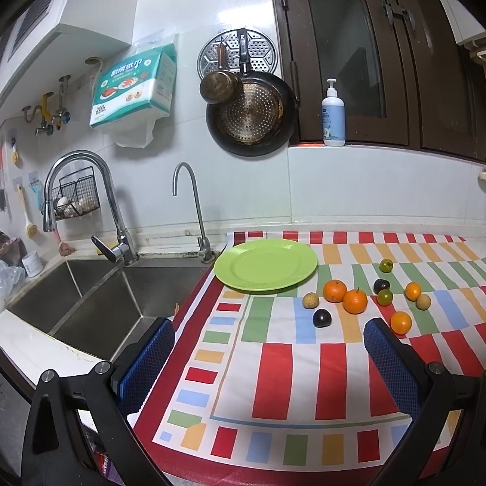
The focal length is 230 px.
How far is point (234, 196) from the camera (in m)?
0.607
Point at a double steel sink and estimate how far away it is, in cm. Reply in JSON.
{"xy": [96, 299], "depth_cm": 49.4}
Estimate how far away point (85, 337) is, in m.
0.433
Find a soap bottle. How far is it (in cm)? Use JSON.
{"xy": [333, 116], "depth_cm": 48.5}
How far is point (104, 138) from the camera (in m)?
0.541
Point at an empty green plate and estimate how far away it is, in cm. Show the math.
Pixel: (265, 269)
Edge pixels: (213, 268), (317, 261)
Apparent size = √((317 - 213)² + (268 - 261)²) = 104 px
Actual size ≈ 21.9 cm
Distance = focal length × actual size / apparent size = 230 × 21.9 / 104 = 48.4 cm
